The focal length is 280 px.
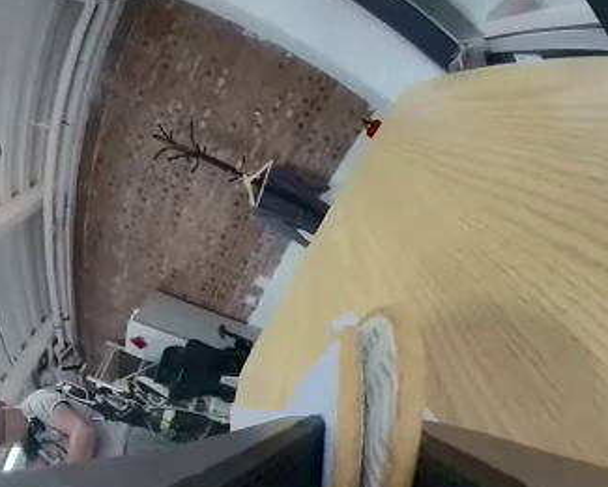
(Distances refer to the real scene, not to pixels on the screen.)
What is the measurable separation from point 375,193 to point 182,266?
3001 mm

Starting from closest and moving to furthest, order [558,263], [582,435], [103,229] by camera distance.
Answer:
[582,435], [558,263], [103,229]

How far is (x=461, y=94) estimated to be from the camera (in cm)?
19.1

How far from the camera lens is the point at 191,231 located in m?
2.73

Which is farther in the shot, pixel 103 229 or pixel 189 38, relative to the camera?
pixel 103 229

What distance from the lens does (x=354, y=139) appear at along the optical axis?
2281 millimetres

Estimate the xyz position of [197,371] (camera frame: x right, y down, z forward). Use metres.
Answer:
(-0.819, 0.924, 1.959)

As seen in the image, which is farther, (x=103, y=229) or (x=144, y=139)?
(x=103, y=229)

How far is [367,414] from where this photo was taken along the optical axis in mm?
70

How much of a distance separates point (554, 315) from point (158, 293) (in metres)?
3.45

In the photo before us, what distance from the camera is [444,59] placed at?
1011mm

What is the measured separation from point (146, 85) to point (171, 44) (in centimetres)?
37.5

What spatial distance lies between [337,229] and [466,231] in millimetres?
208

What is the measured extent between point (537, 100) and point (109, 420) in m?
1.65

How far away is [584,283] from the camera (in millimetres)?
61

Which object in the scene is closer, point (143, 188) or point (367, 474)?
point (367, 474)

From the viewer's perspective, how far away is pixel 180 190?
8.334 feet

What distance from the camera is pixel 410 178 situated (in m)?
0.21

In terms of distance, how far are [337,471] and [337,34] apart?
4.325 ft

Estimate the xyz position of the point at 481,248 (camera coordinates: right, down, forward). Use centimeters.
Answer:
(7.8, 0.1, 11.0)

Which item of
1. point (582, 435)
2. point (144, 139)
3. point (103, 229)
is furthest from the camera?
point (103, 229)

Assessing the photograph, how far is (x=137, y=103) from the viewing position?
2182mm

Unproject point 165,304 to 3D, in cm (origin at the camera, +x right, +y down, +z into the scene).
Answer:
(-150.6, 62.0, 294.1)
